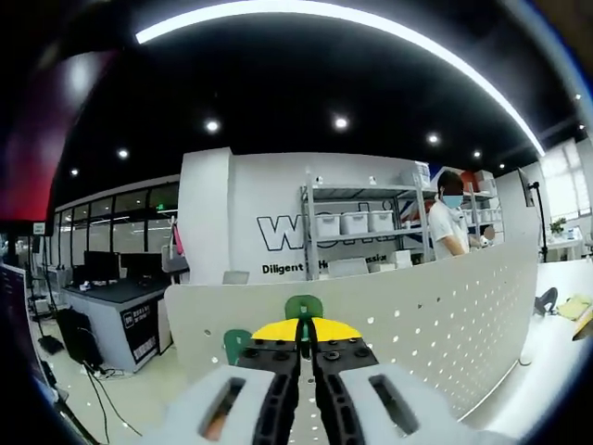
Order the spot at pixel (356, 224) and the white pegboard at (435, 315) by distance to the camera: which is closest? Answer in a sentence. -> Between the spot at pixel (356, 224) and the white pegboard at (435, 315), the one more in the foreground is the white pegboard at (435, 315).
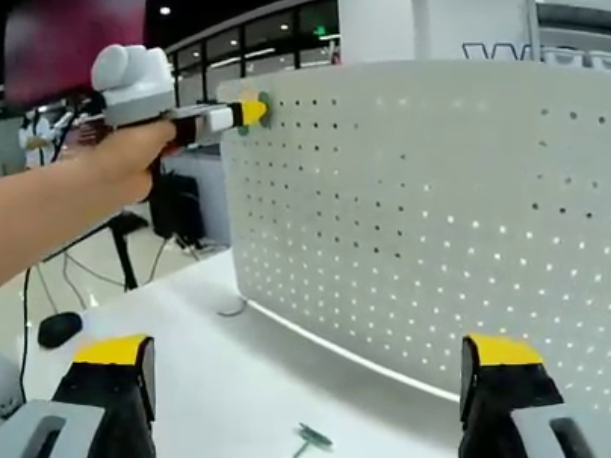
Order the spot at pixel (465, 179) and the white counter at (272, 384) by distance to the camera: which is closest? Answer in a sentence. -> Between the spot at pixel (465, 179) and the white counter at (272, 384), the one more in the foreground is the spot at pixel (465, 179).
